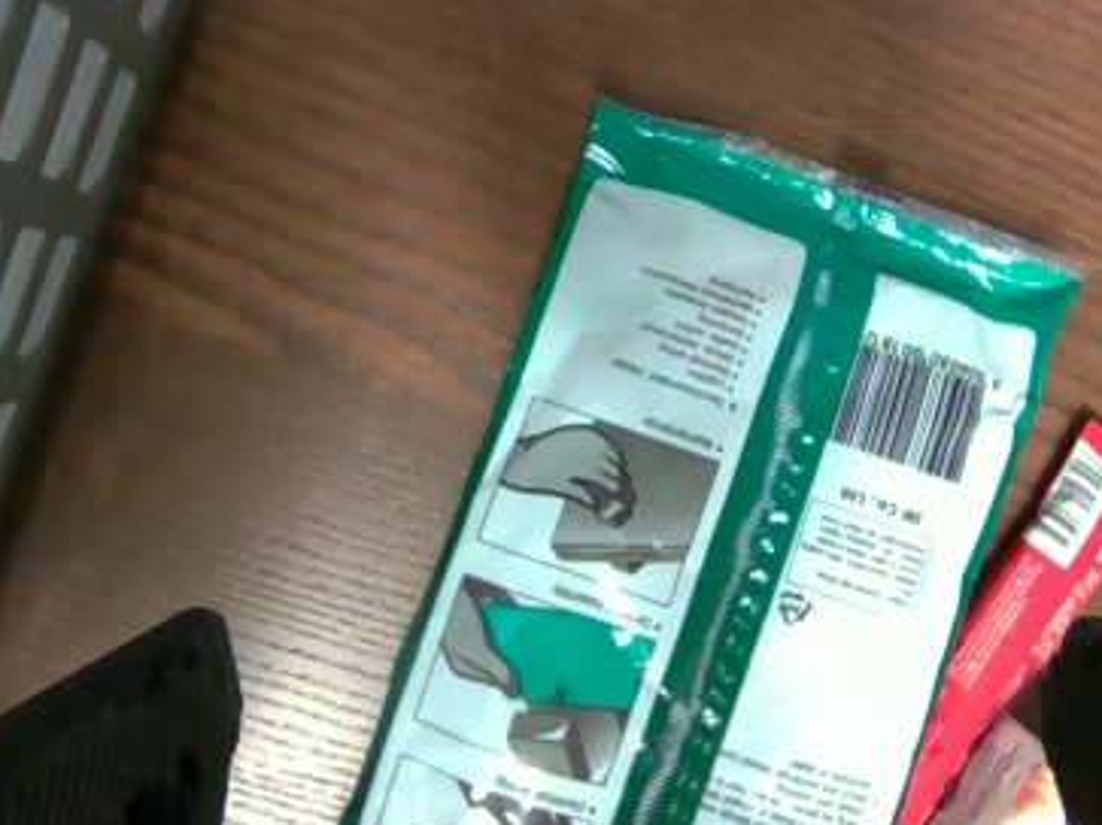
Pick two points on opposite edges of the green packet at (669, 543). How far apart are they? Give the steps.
Physical size: about 13.2 cm
Edge pixels: (471, 473), (952, 643)
Size in the image = sqrt((952 - 471)^2 + (643 - 473)^2) = 510 px
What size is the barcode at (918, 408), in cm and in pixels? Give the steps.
Physical size: about 3.7 cm
Edge pixels: (847, 385), (977, 428)
Size in the image = sqrt((977 - 847)^2 + (428 - 385)^2) = 137 px
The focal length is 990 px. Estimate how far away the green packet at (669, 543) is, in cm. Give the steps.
Distance = focal length * physical size / size in the image = 990 * 13.2 / 510 = 25.6 cm
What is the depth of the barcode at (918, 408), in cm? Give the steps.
Distance = focal length * physical size / size in the image = 990 * 3.7 / 137 = 26.7 cm
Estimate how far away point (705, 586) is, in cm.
25.0
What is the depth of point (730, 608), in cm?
25.0
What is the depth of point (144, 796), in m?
0.08
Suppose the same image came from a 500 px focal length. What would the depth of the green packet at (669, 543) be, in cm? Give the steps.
Distance = focal length * physical size / size in the image = 500 * 13.2 / 510 = 12.9 cm
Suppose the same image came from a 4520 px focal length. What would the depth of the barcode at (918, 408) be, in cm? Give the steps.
Distance = focal length * physical size / size in the image = 4520 * 3.7 / 137 = 122.1 cm
